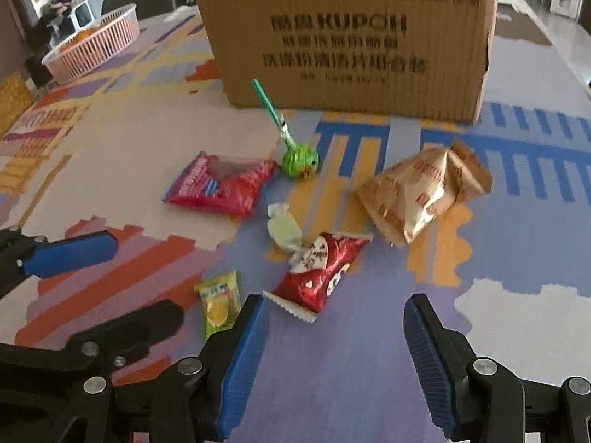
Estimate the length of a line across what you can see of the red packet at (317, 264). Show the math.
Actual size ≈ 5.1 cm
Endpoints: (287, 309), (339, 233)
Apparent size = √((339 - 287)² + (309 - 233)²) = 92 px
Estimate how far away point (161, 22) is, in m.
0.643
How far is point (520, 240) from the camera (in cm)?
19.1
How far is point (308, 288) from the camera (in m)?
0.169
